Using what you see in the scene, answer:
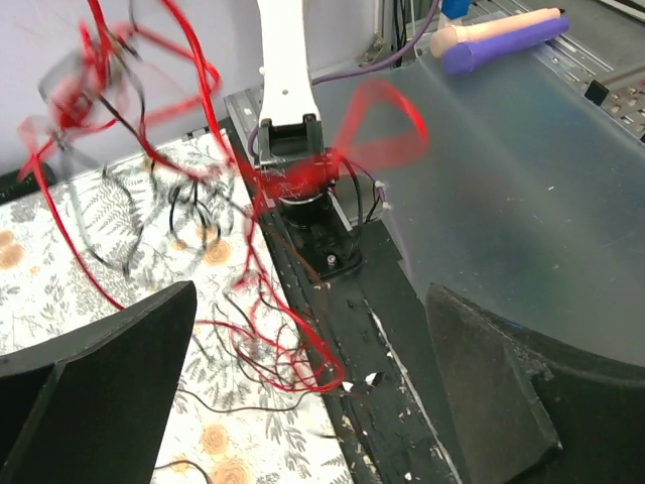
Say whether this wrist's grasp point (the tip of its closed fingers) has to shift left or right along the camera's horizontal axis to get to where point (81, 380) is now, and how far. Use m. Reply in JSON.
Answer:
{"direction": "left", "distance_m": 0.045}

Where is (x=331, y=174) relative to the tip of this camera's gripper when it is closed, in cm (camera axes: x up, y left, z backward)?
(9.2, -1.9, -26.5)

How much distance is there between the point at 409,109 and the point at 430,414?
0.45 m

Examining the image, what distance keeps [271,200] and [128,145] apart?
302 mm

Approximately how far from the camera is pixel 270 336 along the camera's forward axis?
0.44 meters

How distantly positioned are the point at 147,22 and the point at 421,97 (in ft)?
1.36

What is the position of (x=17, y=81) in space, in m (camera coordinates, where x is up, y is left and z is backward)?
(0.222, 0.402, -0.528)

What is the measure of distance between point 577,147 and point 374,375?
1.388 ft

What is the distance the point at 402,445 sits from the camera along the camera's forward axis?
1.222 feet

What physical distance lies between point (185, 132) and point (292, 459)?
21.55 inches

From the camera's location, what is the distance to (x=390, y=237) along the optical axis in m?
0.49

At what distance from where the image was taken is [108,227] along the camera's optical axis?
0.56m

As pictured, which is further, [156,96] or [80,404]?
[156,96]

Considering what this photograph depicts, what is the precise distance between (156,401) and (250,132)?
0.56 metres

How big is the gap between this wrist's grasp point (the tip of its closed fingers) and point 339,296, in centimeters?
31.6

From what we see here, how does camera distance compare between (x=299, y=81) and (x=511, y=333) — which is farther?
(x=299, y=81)

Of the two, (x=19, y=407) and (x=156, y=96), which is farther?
(x=156, y=96)

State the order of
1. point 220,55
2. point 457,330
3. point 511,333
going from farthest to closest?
point 220,55, point 457,330, point 511,333

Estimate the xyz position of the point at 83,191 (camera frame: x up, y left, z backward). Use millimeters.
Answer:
(84, 356, -602)

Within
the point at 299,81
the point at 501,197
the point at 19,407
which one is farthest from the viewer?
the point at 501,197

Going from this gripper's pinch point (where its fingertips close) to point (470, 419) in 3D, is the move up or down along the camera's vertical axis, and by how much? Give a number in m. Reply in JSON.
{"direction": "down", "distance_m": 0.030}

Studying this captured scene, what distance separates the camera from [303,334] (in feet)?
1.45

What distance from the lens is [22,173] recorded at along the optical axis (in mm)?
621

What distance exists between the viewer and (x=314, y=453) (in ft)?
1.23

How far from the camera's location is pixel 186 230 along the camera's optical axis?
0.54 m

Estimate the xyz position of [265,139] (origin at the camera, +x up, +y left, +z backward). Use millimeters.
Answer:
(108, 50, -403)

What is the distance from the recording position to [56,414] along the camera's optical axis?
0.07 m
